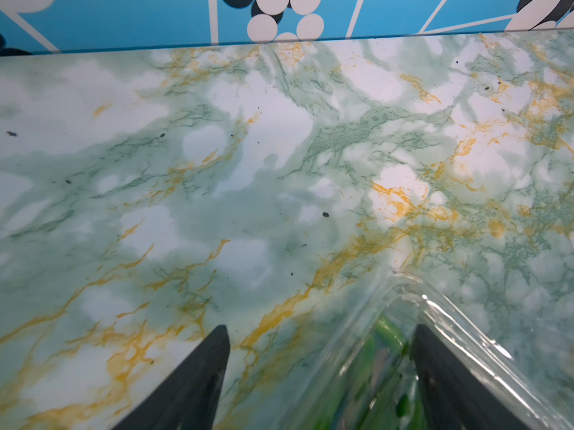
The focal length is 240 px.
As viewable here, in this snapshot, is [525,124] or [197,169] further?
[525,124]

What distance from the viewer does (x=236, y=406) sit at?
13.7 centimetres

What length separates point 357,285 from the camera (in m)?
0.154

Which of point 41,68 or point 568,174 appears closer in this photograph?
point 41,68

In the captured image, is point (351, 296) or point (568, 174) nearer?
point (351, 296)

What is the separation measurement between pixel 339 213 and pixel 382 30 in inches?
7.02

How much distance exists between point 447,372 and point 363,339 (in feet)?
0.278

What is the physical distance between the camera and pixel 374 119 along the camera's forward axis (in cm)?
17.9

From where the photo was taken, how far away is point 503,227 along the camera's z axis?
0.174 metres

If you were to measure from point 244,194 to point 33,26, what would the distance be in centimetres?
16.2

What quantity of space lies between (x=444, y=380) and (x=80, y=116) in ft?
0.701

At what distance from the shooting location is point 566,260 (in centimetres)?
17.4

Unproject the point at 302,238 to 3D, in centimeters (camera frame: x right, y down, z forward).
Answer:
(1.1, 1.4, 15.6)

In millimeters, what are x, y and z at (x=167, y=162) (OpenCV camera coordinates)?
(-71, -31, 156)

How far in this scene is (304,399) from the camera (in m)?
0.139

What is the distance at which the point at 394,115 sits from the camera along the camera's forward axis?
0.181 metres

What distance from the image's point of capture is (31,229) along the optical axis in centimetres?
14.2
